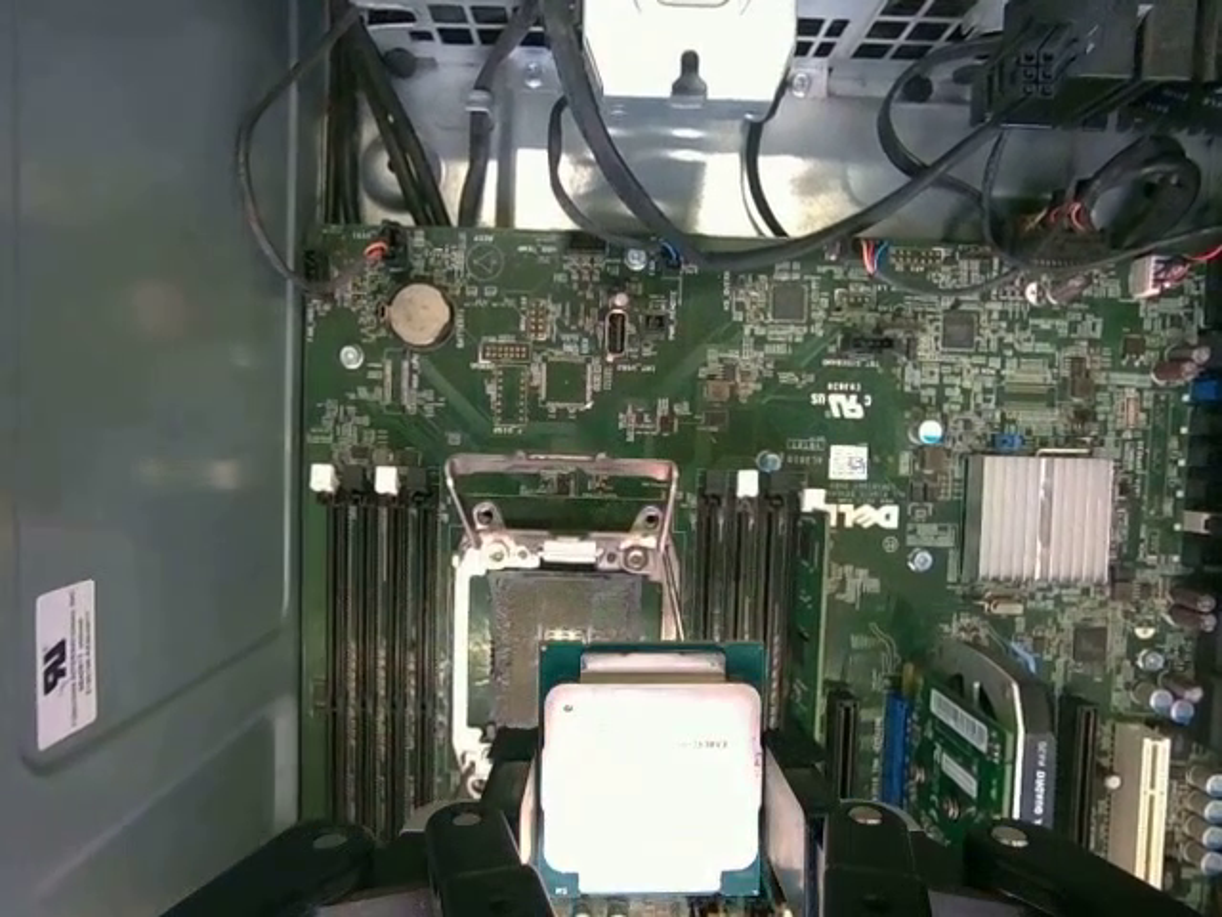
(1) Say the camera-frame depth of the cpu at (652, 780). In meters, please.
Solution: The cpu at (652, 780) sits about 0.141 m away.
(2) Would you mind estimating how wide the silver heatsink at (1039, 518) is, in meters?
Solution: 0.048 m wide.
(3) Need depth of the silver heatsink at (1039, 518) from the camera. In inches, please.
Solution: 9.8 in from the camera.
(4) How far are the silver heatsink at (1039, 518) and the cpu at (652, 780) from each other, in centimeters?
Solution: Just about 17.7 cm.
